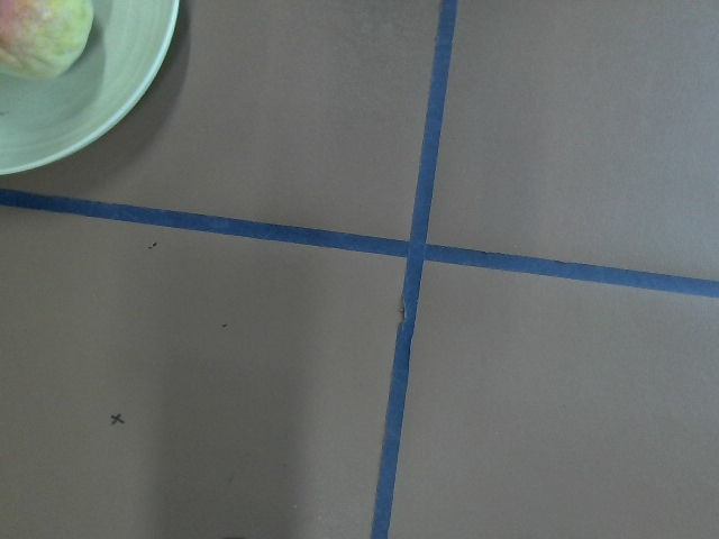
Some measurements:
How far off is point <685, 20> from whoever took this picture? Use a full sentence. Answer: The distance between the lens and point <685, 20> is 12.9 inches.
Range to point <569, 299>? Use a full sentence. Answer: Point <569, 299> lies at roughly 12.7 inches from the camera.
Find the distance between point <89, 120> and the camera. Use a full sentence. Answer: From the look of it, point <89, 120> is 11.9 inches from the camera.
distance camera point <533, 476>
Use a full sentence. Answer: Relative to the camera, point <533, 476> sits at a depth of 12.6 inches.
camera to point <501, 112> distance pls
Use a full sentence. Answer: Seen from the camera, point <501, 112> lies at a depth of 12.7 inches.
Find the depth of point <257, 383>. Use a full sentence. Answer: The estimated depth of point <257, 383> from the camera is 12.5 inches.
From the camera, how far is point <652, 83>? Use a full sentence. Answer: Point <652, 83> appears at a camera distance of 12.8 inches.
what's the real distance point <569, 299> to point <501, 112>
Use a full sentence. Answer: Taking depth into account, point <569, 299> and point <501, 112> are 4.9 inches apart.
